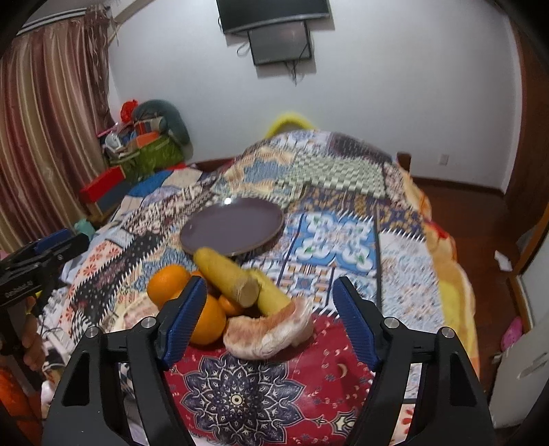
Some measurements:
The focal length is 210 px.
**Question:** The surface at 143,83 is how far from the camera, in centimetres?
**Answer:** About 135.4 centimetres

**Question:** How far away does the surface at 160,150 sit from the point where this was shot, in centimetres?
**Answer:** About 148.5 centimetres

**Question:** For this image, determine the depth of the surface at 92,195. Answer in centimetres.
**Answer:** About 85.6 centimetres

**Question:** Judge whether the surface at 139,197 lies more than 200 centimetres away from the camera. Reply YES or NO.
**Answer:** NO

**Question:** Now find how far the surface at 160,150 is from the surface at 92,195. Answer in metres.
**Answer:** About 0.776 metres

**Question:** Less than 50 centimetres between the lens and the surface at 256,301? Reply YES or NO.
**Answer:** YES

